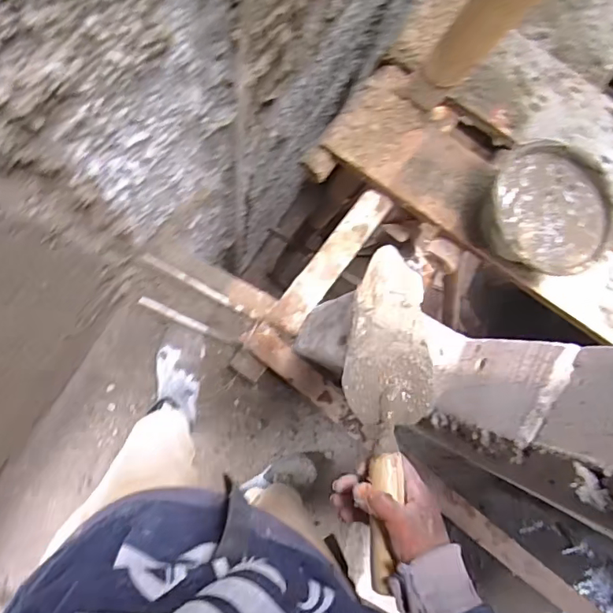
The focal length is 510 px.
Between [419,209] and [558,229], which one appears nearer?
[558,229]

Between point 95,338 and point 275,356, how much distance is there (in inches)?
16.19

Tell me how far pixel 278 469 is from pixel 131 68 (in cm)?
88.0

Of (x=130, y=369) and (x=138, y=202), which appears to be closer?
(x=138, y=202)

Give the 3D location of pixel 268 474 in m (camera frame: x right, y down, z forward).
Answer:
(-0.087, 0.382, 1.168)

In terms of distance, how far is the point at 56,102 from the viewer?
50.7 centimetres

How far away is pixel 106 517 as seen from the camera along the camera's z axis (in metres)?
0.443

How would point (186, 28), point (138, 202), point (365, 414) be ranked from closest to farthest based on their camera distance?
point (365, 414)
point (186, 28)
point (138, 202)

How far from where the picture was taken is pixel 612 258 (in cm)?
111.3

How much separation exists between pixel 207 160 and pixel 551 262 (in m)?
0.722

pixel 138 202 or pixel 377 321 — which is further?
pixel 138 202

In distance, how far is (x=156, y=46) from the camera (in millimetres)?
596

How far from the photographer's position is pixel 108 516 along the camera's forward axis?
17.43 inches

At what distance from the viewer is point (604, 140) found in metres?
1.176

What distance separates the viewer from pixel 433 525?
0.448 meters

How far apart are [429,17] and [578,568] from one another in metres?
1.354

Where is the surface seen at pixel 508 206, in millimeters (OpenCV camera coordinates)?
(384, -189, 979)

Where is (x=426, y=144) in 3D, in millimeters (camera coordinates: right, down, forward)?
(259, -349, 1110)

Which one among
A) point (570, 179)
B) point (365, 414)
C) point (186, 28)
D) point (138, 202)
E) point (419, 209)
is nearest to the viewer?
point (365, 414)

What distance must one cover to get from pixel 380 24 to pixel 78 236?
4.767 ft

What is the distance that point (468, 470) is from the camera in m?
1.290

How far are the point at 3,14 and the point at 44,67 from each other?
75 millimetres

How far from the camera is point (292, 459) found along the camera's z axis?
47.25 inches
